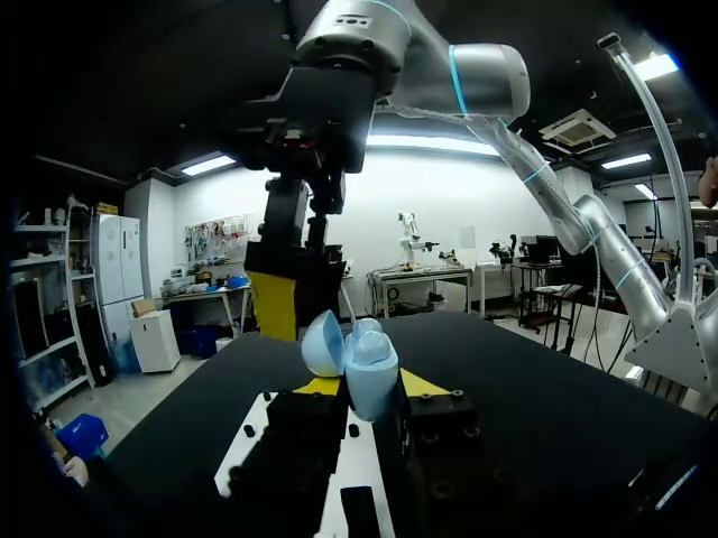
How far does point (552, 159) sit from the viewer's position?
296.0 centimetres

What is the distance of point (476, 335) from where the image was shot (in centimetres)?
48.9

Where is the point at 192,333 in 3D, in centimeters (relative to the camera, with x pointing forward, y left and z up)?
(211.1, 213.9, -59.8)

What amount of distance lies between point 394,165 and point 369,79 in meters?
3.310

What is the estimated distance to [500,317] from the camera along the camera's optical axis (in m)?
2.952

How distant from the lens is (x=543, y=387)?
9.68 inches

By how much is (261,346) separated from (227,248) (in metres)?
2.975

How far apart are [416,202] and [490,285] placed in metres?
1.666

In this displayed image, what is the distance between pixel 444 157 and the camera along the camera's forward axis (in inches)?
122.12

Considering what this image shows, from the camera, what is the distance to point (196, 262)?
2766mm

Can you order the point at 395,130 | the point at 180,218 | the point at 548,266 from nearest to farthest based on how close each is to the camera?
1. the point at 548,266
2. the point at 395,130
3. the point at 180,218

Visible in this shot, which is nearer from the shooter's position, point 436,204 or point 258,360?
point 258,360

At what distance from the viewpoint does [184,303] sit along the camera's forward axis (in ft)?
8.479

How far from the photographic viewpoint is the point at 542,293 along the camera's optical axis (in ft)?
2.858

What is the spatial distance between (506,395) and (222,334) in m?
3.011

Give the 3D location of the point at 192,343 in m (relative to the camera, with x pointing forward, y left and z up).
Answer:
(2.120, 2.171, -0.727)

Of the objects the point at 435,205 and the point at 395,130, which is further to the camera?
the point at 435,205

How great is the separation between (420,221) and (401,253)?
52.6 cm

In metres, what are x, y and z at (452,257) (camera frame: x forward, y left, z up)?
(2.445, -0.828, 0.270)

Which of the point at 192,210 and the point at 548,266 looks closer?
the point at 548,266

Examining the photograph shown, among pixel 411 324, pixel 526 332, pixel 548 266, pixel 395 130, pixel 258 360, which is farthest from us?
pixel 395 130

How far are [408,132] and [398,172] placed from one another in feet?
2.091

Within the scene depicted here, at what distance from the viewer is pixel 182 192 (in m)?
2.679
